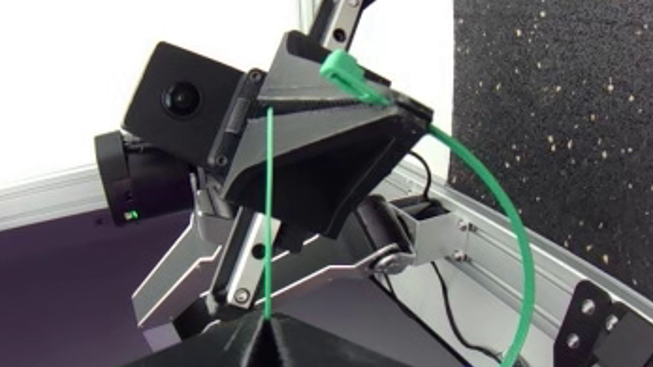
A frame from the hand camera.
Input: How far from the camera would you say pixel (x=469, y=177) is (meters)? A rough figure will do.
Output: about 0.48 m
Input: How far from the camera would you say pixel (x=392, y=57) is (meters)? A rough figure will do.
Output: about 0.59 m
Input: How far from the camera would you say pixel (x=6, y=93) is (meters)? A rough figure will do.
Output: about 0.56 m
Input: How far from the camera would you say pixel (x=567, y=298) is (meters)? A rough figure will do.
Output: about 0.34 m
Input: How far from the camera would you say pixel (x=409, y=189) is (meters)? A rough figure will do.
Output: about 0.56 m
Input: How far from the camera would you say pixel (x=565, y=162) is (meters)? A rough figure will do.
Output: about 0.36 m
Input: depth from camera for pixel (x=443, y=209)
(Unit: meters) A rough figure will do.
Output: about 0.49 m
